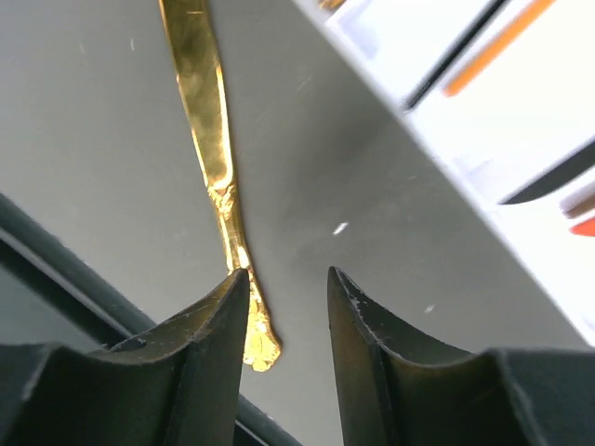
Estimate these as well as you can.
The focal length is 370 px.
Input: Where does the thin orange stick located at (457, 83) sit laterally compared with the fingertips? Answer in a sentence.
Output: The arm's lateral step to align the jaws with the thin orange stick located at (457, 83) is 2.6 inches to the right.
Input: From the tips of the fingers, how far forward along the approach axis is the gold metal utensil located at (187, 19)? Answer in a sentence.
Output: The forward offset of the gold metal utensil located at (187, 19) from the gripper's fingertips along the gripper's axis is 3.0 inches.
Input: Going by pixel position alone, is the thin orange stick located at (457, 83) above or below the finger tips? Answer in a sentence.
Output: The thin orange stick located at (457, 83) appears above the finger tips in the picture.
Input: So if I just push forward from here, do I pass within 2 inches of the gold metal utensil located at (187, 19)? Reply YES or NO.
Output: NO
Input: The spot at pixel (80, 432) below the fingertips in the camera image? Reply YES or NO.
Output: YES.
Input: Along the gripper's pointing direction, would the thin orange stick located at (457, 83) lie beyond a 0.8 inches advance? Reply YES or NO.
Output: YES
